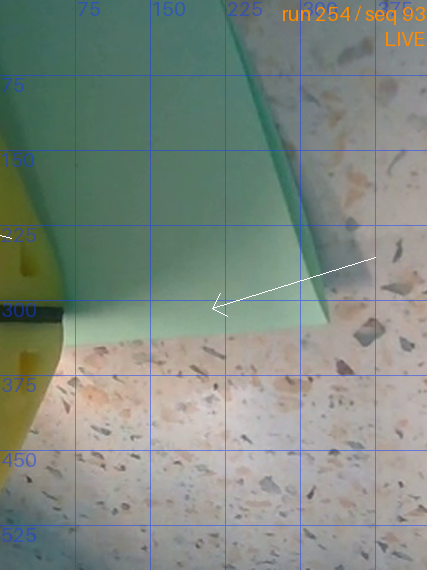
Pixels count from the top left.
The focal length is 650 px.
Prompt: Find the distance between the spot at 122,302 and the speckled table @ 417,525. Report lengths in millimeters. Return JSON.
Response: {"value_mm": 62}

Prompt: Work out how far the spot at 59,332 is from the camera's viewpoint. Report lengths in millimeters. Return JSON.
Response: {"value_mm": 88}

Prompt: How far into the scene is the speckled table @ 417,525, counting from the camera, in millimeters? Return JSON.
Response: {"value_mm": 105}

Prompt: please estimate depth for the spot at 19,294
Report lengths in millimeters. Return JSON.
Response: {"value_mm": 77}

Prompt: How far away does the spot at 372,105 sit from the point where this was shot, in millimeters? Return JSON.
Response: {"value_mm": 65}

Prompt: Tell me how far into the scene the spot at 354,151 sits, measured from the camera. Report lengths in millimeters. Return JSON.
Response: {"value_mm": 69}

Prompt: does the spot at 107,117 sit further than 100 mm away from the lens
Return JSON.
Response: {"value": false}

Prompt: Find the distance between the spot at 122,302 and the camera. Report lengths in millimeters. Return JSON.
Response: {"value_mm": 90}

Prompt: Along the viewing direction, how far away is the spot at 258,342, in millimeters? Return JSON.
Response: {"value_mm": 90}

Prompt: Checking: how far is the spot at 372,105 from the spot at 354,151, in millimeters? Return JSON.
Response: {"value_mm": 5}

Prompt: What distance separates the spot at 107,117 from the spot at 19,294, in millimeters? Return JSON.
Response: {"value_mm": 23}

